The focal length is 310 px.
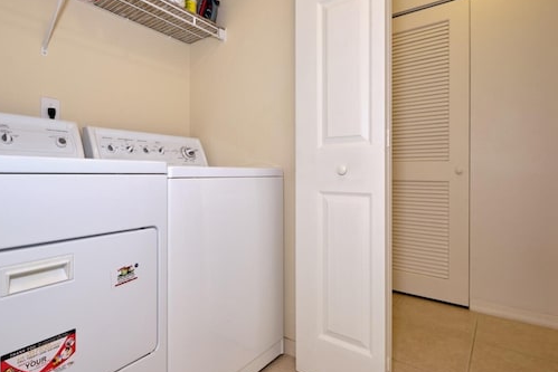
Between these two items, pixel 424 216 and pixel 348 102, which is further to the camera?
pixel 424 216

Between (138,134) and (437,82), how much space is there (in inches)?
79.1

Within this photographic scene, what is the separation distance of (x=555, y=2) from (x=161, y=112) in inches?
91.4

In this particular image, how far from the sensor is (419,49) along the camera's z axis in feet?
7.59

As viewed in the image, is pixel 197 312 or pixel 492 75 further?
pixel 492 75

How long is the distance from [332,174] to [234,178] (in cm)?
40

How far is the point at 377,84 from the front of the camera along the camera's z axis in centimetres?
118

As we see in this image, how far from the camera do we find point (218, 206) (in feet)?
3.85

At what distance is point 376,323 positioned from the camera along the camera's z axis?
1220 mm

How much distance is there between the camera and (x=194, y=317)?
3.55 feet

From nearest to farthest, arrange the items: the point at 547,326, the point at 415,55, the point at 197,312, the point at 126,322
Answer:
the point at 126,322, the point at 197,312, the point at 547,326, the point at 415,55

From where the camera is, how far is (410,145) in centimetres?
238

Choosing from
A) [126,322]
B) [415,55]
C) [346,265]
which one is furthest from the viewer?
[415,55]

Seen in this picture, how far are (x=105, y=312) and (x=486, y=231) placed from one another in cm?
220

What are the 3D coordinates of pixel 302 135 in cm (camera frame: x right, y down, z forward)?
(10, -22, 137)

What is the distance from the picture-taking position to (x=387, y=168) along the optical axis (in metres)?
1.19

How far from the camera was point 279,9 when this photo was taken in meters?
1.53

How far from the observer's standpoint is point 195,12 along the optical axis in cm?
154

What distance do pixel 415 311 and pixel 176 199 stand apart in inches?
73.1

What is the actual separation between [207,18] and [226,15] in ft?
0.41

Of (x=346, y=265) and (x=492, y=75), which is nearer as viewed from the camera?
(x=346, y=265)

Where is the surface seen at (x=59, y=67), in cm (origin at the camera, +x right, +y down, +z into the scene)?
(-98, -53, 130)

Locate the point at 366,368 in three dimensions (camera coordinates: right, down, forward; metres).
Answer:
(0.33, 0.69, 1.24)
